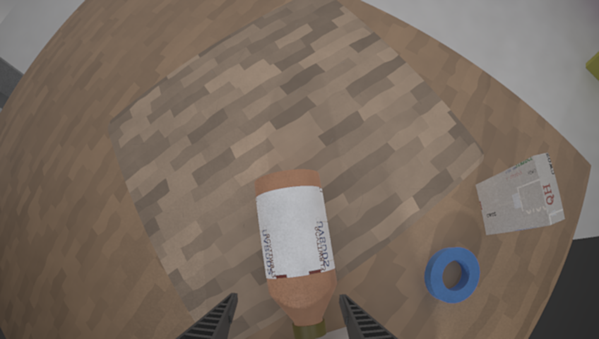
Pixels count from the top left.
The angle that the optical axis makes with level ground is 74°.
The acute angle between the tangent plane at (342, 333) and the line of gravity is 0°.
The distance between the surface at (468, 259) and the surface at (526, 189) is 9.4 cm.
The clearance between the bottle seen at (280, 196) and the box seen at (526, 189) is 17.6 cm.
